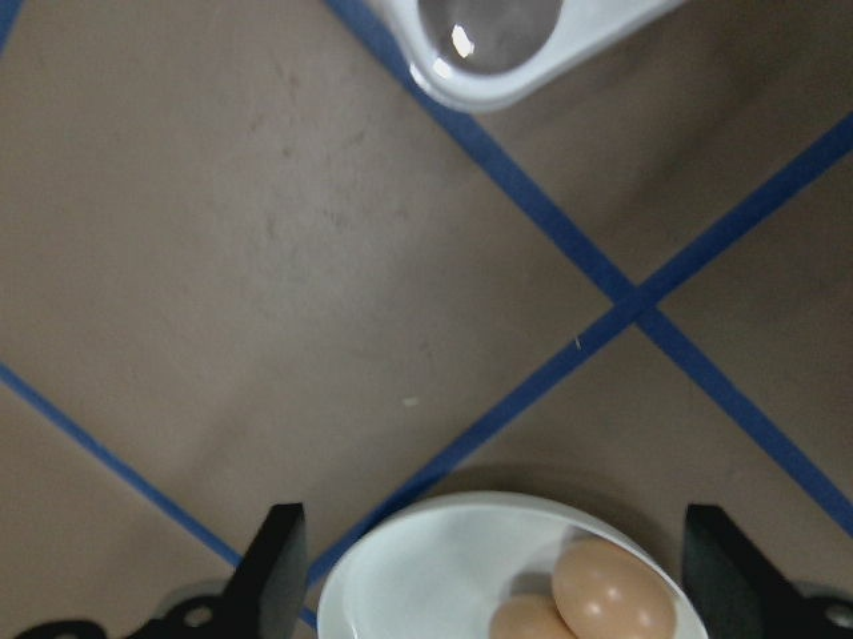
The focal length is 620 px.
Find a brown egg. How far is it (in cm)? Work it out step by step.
Location: (608, 595)
Edge pixels: (553, 588), (669, 588)
Apparent size = 669 − 553 = 116 px
Real size ≈ 4.6 cm
Depth = focal length × real size / apparent size = 620 × 4.6 / 116 = 24.6 cm
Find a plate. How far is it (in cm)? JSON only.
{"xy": [431, 575], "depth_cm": 30.0}
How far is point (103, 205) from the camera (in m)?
0.26
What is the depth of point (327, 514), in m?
0.30
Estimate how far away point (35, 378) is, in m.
0.30
